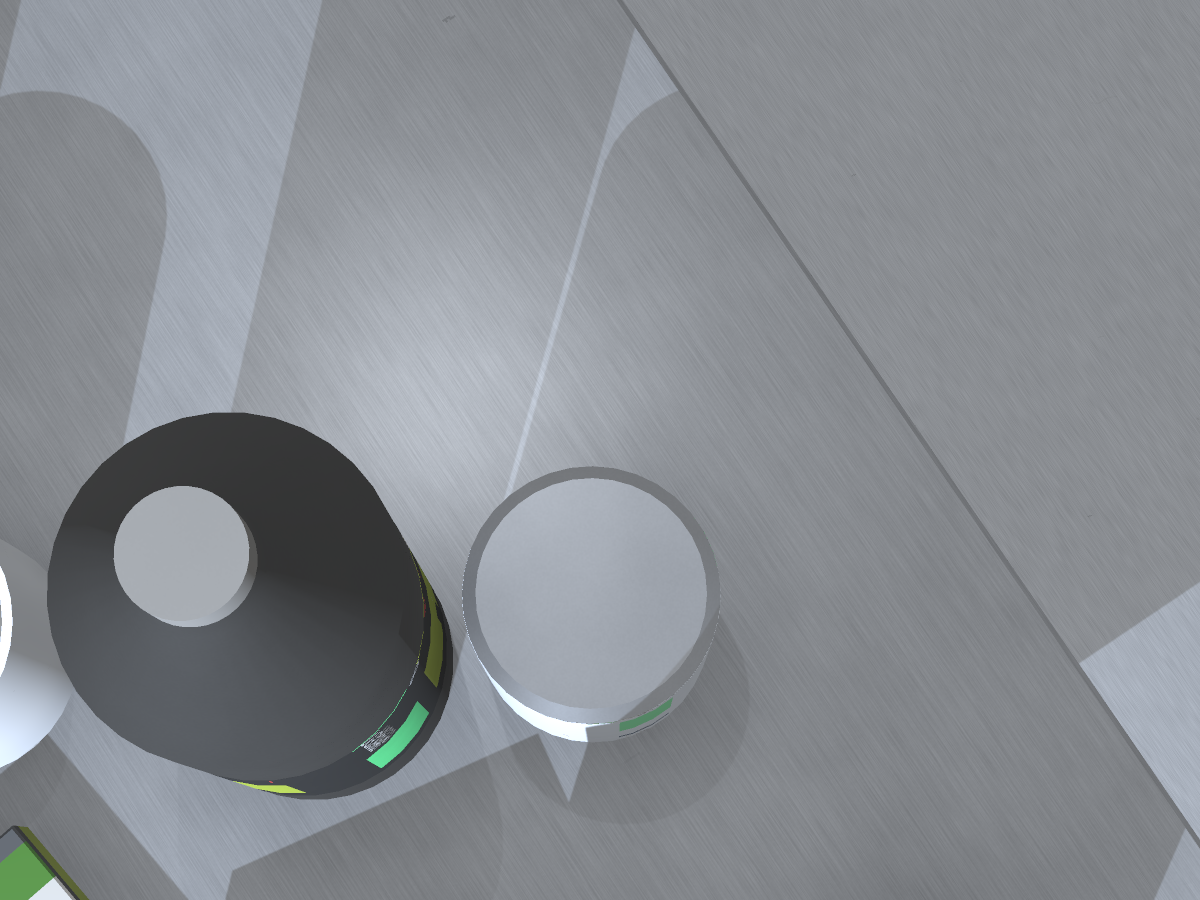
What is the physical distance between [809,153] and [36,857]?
1.11 metres

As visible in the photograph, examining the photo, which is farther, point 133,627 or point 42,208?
point 42,208

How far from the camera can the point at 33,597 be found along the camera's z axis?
3.053 feet

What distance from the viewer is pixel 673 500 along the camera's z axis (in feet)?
2.94

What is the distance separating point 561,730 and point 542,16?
0.24 meters

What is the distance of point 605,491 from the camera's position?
89.3 cm

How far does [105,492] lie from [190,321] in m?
0.27

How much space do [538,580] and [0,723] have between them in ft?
0.55

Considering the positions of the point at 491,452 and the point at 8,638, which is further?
the point at 491,452

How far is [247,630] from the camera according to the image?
0.72 metres

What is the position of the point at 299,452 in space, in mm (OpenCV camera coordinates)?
(-73, 1, 758)

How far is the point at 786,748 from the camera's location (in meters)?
0.99

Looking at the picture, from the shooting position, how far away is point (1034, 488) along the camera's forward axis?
6.412ft

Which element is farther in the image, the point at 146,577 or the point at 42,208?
the point at 42,208

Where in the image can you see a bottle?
(249, 609)

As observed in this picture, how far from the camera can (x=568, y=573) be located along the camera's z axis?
2.918 ft

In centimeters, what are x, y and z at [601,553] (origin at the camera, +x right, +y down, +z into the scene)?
(0.0, 3.0, 89.0)

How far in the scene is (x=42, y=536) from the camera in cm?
100.3
